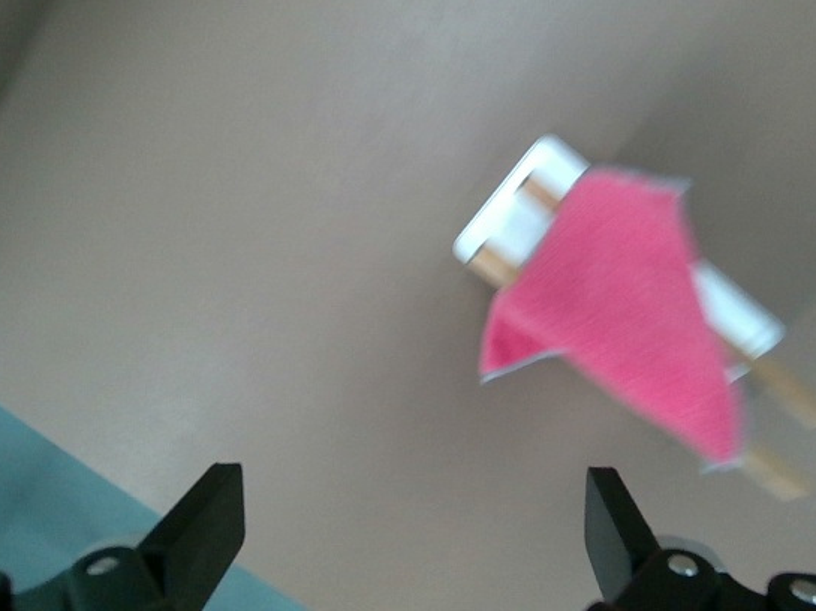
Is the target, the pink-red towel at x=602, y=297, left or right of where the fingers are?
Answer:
Right.
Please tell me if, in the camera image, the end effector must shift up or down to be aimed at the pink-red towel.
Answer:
Up.
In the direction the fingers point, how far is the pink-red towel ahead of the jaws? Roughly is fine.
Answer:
135 mm.
